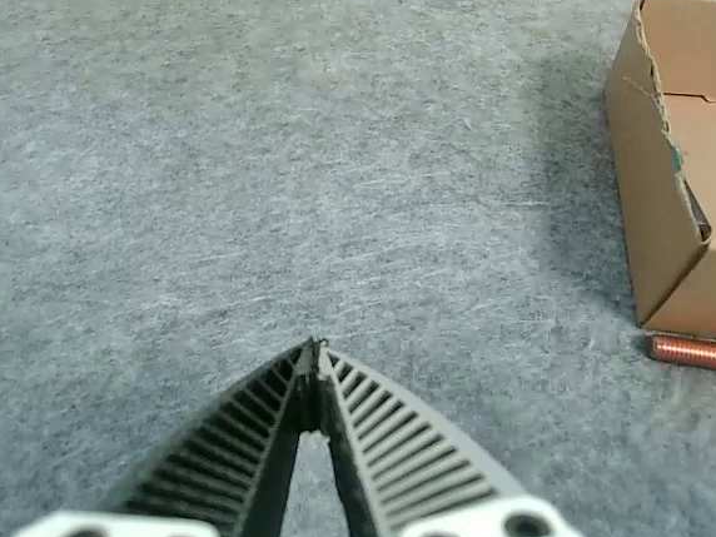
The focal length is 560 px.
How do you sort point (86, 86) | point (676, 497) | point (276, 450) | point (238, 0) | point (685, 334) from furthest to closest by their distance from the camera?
point (238, 0)
point (86, 86)
point (685, 334)
point (676, 497)
point (276, 450)

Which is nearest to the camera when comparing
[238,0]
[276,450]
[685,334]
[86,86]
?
[276,450]

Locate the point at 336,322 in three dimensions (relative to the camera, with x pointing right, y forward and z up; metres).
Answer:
(-0.009, 0.220, -0.021)

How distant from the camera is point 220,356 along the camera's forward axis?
8.33 inches

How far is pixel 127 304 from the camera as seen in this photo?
0.740 feet

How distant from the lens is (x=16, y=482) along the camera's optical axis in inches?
7.29

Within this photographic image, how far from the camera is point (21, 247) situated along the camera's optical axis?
0.24m

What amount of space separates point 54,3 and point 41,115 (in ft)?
0.38

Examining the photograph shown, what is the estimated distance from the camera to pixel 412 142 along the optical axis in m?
0.28

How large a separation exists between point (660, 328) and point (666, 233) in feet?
0.12

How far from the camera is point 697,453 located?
18.9 cm

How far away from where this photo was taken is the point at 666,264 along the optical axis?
19.9 cm

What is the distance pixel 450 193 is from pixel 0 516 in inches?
8.26

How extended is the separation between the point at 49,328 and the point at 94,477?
6.6cm

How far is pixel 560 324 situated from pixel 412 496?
151mm

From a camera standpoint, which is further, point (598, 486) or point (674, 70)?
point (674, 70)

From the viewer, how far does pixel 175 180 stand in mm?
267

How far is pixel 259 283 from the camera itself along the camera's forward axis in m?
0.23

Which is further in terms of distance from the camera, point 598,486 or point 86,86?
point 86,86

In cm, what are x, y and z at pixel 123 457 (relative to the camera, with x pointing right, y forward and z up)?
(-7.9, 19.0, -6.4)

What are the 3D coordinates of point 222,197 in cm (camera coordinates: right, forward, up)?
(-6.3, 26.0, 3.3)

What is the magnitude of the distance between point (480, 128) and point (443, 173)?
0.125 feet

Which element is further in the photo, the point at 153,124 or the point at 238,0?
the point at 238,0
